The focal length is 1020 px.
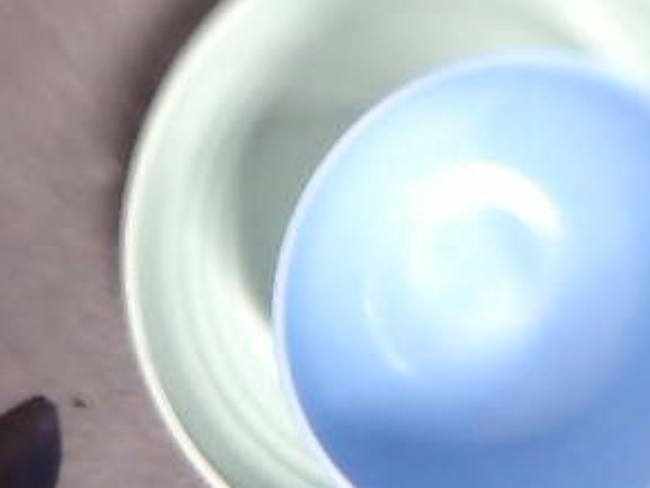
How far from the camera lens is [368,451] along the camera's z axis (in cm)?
28.8

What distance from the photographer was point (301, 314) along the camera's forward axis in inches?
11.06

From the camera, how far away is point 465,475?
11.63 inches

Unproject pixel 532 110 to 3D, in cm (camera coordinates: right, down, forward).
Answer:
(6.2, -4.0, 30.1)

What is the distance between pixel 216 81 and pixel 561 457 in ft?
0.489

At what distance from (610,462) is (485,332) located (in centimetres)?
5.8

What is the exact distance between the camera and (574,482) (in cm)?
29.0

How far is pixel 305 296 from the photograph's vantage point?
0.940ft

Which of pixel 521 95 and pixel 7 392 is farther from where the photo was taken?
pixel 7 392

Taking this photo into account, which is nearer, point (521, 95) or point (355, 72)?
point (521, 95)

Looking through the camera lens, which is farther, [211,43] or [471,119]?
[471,119]

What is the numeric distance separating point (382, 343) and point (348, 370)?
0.075 ft

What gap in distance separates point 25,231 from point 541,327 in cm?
16.0

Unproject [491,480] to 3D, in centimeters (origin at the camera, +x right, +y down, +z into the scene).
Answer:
(4.8, 6.8, 29.5)

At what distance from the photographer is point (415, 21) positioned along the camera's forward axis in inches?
12.30

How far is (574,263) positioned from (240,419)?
11.4 centimetres

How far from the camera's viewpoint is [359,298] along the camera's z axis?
1.042 ft

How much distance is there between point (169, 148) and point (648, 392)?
0.157 m

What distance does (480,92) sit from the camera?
298mm

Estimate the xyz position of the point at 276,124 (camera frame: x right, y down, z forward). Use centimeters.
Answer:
(-1.5, -3.6, 31.0)

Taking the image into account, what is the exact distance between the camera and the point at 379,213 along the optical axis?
318 mm
